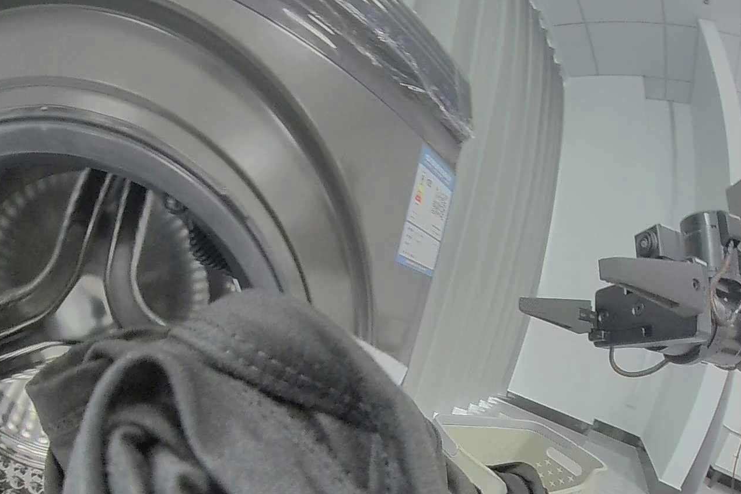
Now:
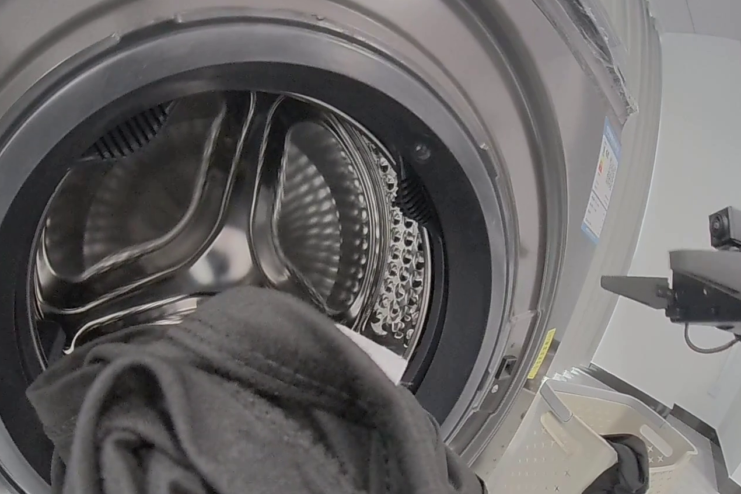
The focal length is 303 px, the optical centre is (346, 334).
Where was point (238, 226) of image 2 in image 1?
[97, 277]
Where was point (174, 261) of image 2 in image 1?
[39, 310]
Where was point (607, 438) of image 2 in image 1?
[494, 468]
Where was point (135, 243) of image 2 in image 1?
[7, 292]
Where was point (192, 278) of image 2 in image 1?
[61, 325]
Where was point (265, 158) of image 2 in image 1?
[125, 211]
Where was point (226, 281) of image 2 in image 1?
[87, 330]
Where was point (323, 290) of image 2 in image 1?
hidden
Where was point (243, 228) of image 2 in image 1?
[101, 279]
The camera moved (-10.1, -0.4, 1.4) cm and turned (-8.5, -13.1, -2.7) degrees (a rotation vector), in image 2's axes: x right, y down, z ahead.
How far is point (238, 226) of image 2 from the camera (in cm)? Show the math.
Match in image 1: (97, 277)
Lens distortion: too large to triangulate
Estimated depth ≈ 35.0 cm
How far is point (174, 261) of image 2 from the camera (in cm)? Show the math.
Match in image 1: (39, 310)
Lens distortion: too large to triangulate
Estimated depth ≈ 33.4 cm
